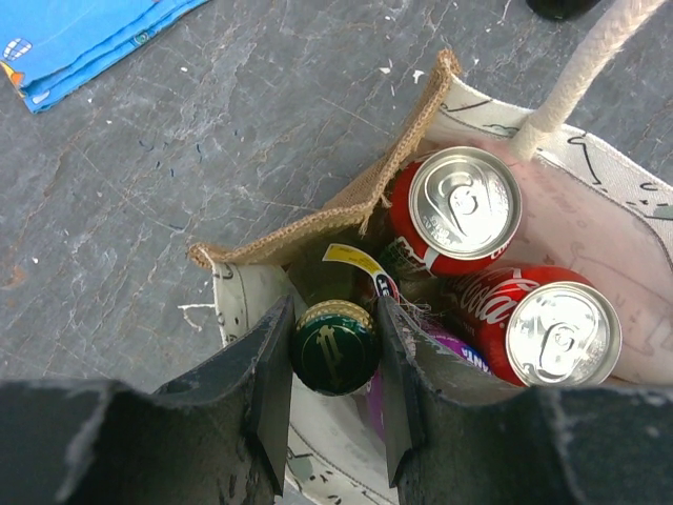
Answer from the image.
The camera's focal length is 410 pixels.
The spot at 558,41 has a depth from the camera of 12.3 inches.
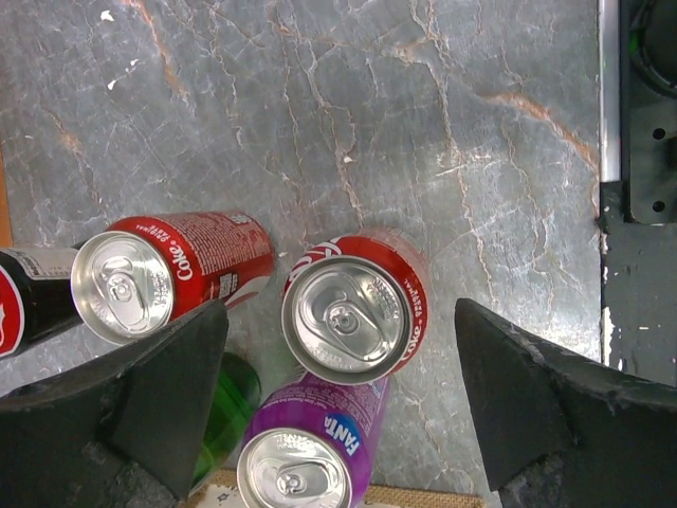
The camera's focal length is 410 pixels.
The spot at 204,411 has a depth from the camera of 4.9 inches.
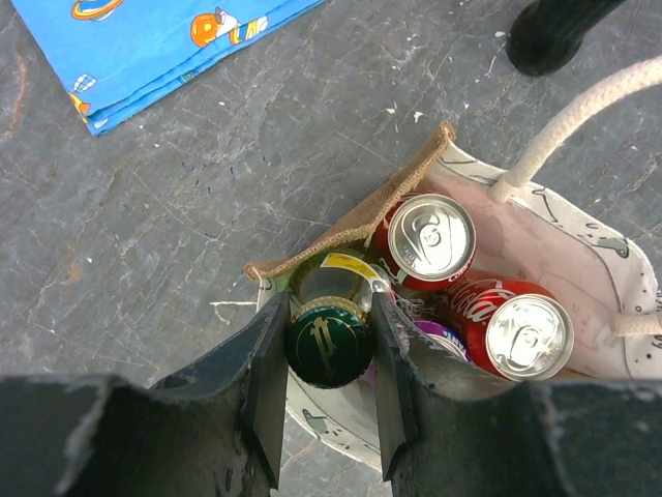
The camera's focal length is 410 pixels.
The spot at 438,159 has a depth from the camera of 9.4 inches.
